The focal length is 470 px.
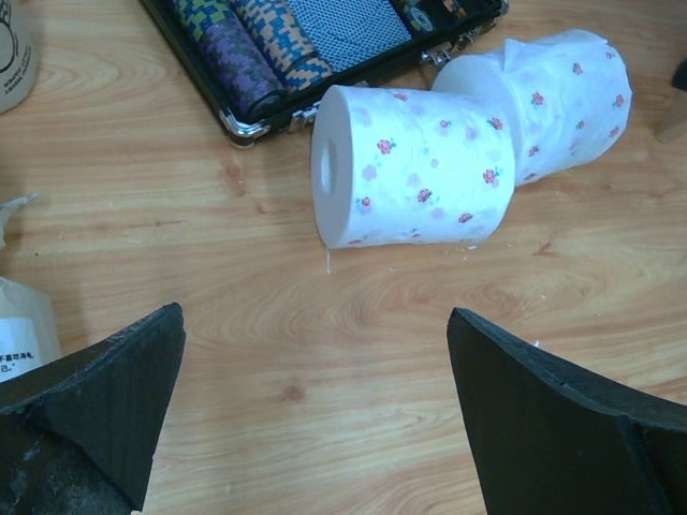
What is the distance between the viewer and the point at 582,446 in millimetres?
78

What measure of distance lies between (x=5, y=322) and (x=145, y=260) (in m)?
0.118

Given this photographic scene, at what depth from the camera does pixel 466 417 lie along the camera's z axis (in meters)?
0.132

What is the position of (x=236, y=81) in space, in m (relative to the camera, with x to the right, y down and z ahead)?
(-0.078, -0.128, 0.333)

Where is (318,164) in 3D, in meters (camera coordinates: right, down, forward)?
(-0.019, -0.068, 0.342)

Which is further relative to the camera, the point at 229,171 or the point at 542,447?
the point at 229,171

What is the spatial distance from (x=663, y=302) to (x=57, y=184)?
0.542 meters

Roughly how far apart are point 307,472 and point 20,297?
0.215 metres

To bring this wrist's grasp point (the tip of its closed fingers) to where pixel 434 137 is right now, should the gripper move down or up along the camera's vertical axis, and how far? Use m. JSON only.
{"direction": "up", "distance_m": 0.095}

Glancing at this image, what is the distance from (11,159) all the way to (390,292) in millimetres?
295

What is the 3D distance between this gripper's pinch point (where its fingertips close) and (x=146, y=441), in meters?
0.061

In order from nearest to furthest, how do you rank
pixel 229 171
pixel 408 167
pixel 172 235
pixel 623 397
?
1. pixel 623 397
2. pixel 408 167
3. pixel 172 235
4. pixel 229 171

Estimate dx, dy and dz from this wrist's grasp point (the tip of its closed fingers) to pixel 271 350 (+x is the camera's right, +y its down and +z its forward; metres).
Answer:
(-0.044, 0.049, 0.188)

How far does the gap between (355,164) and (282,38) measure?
141 millimetres

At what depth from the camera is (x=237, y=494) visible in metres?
0.307

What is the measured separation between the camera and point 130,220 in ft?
1.075

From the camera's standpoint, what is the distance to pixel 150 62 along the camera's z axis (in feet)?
1.184

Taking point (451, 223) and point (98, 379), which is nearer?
point (98, 379)

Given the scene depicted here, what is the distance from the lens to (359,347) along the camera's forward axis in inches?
14.07

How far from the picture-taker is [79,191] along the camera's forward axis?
322 mm

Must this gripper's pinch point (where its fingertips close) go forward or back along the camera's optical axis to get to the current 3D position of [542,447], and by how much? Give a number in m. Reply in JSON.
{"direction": "back", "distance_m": 0.058}

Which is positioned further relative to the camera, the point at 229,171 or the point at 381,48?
the point at 381,48

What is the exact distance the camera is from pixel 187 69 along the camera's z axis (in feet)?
1.210

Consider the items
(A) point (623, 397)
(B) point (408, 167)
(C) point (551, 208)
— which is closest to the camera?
(A) point (623, 397)

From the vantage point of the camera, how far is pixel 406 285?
38.2 cm

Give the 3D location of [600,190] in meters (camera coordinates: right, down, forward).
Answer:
(0.255, -0.067, 0.472)

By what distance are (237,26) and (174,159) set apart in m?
0.110
